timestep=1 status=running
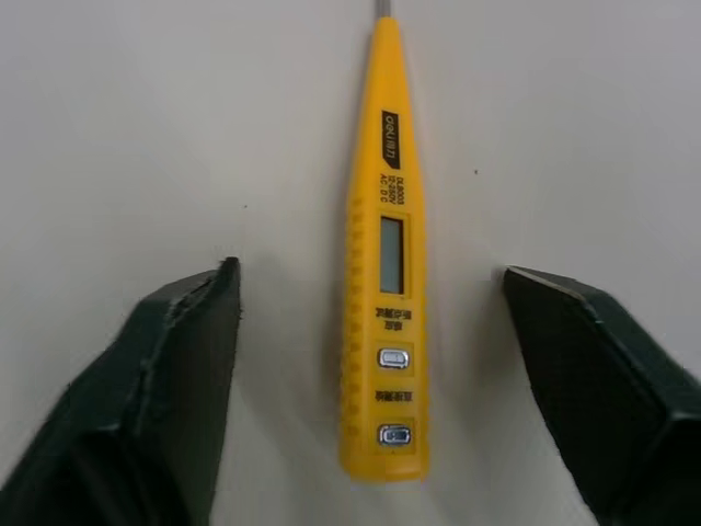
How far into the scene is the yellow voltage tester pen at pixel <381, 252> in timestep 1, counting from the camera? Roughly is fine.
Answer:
92 millimeters
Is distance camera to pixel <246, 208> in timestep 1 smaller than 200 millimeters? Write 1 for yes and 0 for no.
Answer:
1
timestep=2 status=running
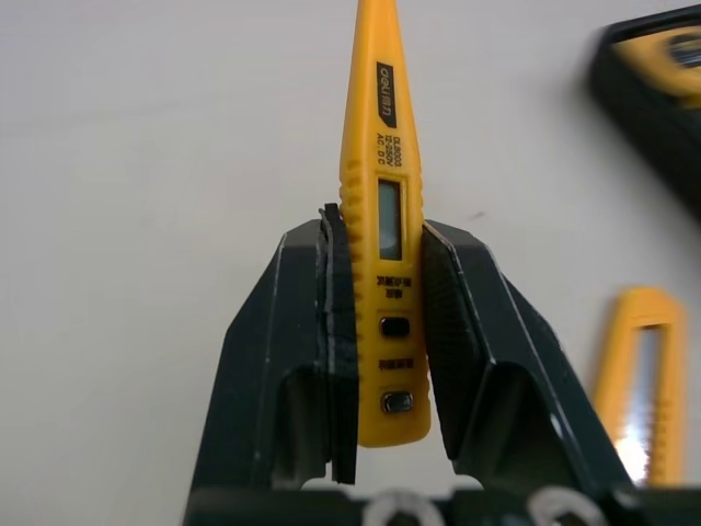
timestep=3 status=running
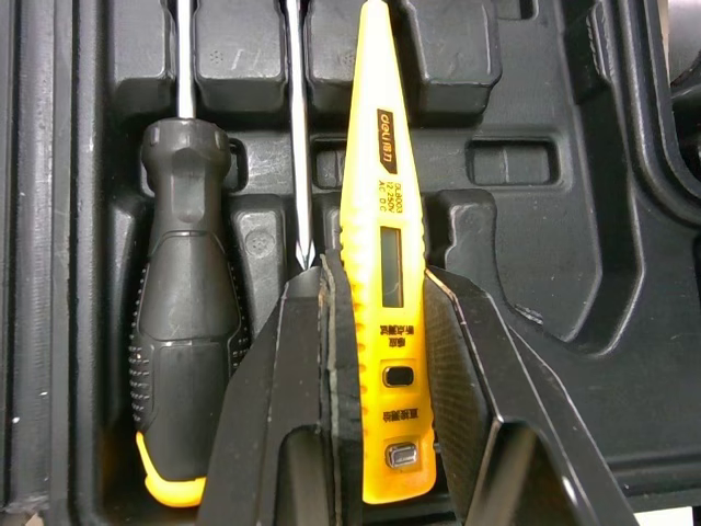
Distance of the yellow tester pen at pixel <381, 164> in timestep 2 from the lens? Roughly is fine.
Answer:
86 millimeters
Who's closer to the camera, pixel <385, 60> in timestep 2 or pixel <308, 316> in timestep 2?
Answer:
pixel <308, 316> in timestep 2
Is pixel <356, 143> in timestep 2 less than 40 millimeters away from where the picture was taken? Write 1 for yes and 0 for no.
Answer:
0
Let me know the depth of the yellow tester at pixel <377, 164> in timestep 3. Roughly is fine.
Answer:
96 millimeters
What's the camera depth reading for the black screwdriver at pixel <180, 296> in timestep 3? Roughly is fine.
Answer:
94 millimeters
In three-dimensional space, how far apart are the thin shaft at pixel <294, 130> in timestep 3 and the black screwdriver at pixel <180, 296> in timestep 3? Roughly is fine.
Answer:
50 millimeters
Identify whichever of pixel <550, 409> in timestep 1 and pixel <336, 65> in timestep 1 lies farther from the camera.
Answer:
pixel <336, 65> in timestep 1
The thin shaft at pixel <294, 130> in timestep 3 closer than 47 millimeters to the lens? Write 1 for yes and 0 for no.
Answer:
0
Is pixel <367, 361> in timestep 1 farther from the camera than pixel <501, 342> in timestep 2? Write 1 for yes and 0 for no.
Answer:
1
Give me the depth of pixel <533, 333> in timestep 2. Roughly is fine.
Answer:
61 millimeters
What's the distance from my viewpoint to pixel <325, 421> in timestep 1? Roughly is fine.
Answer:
99 millimeters
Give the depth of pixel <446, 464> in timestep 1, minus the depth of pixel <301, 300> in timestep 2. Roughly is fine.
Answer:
33 millimeters
